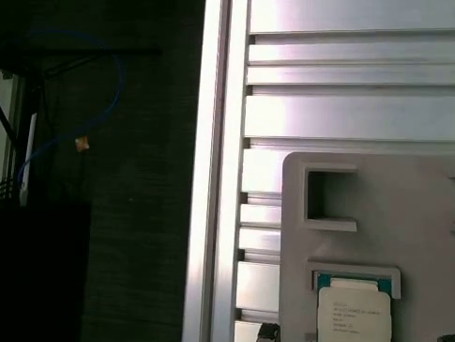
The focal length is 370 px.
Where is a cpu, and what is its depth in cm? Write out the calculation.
Pixel: (356, 314)
Endpoints: (317, 310), (390, 310)
Span in pixels = 390 − 317 = 73 px
Real span ≈ 4.7 cm
Depth = focal length × real span ÷ span in pixels = 370 × 4.7 ÷ 73 = 23.8 cm
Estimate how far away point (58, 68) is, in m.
1.126
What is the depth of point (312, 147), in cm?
25.7
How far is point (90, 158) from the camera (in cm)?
109.8
